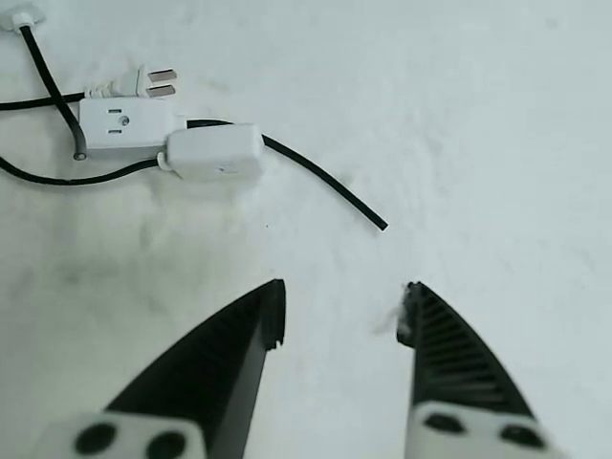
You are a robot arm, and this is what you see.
<question>How far do you reckon the loose plug at <144, 80> is from the white block at <215, 154>, in mm?</question>
<answer>Approximately 60 millimetres.</answer>
<question>Which is closer: the spot at pixel <530, 76>, the white block at <215, 154>?</question>
<answer>The white block at <215, 154>.</answer>
<question>I'd like the distance from the camera to the loose plug at <144, 80>. Report lengths in mm.</question>
<answer>Approximately 233 millimetres.</answer>
<question>depth of the spot at pixel <377, 188>
Report lengths in mm.</question>
<answer>Approximately 244 millimetres.</answer>
<question>How long would a straight line from the spot at pixel <564, 355> to the spot at pixel <315, 256> be, in mm?</question>
<answer>Approximately 144 millimetres.</answer>
<question>From this vantage point, how far off is the spot at pixel <315, 256>, in mm?</question>
<answer>Approximately 235 millimetres.</answer>
